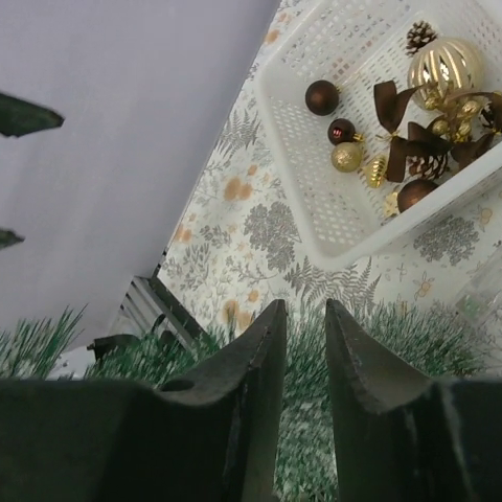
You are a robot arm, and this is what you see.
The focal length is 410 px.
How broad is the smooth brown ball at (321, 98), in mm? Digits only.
46
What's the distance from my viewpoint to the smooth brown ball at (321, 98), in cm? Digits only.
55.5
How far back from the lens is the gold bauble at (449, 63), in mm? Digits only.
393
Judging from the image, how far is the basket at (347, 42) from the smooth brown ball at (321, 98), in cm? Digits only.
8.5
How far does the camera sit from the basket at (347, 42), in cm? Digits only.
55.3
